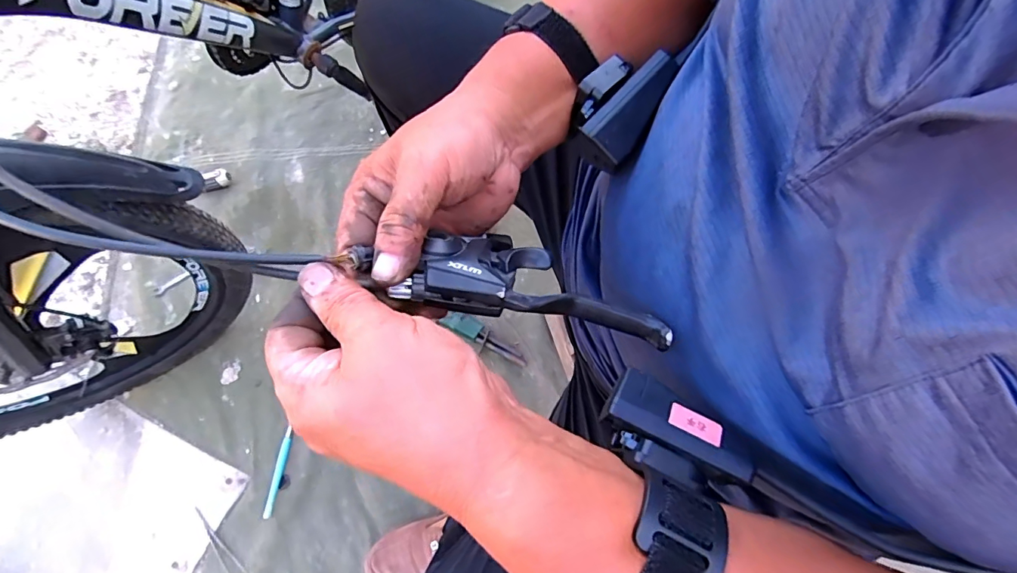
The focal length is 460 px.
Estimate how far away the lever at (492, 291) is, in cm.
24.8
